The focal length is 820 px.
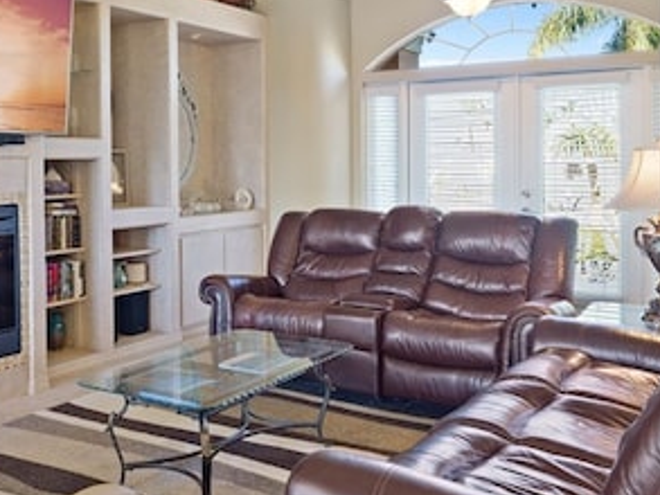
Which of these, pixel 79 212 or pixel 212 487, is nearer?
pixel 212 487

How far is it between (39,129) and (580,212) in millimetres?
4062

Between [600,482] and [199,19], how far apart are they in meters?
4.51

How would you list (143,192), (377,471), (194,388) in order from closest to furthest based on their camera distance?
(377,471), (194,388), (143,192)

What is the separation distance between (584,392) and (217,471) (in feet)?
4.59

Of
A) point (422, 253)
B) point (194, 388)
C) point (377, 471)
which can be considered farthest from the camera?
point (422, 253)

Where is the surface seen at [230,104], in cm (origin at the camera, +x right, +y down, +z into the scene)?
(-84, -120, 685)

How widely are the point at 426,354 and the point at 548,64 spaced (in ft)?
10.6

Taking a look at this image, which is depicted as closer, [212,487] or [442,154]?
[212,487]

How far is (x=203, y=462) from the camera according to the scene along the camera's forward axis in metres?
2.90

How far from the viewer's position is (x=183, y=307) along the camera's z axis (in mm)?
5944

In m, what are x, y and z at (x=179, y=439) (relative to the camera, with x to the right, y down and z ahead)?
(-0.68, 0.86, 3.72)

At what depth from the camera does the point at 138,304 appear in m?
5.75

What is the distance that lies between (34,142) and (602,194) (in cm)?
415

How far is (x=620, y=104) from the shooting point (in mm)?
6362

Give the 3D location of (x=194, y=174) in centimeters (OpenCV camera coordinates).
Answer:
(-113, -61, 681)

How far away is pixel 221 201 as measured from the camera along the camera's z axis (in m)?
6.89

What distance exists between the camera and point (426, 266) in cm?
476

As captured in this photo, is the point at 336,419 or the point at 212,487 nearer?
the point at 212,487

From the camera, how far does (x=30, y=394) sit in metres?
4.43

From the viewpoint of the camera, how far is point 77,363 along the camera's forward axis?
16.3ft

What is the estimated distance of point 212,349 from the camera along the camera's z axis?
145 inches

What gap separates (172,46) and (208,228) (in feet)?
4.58
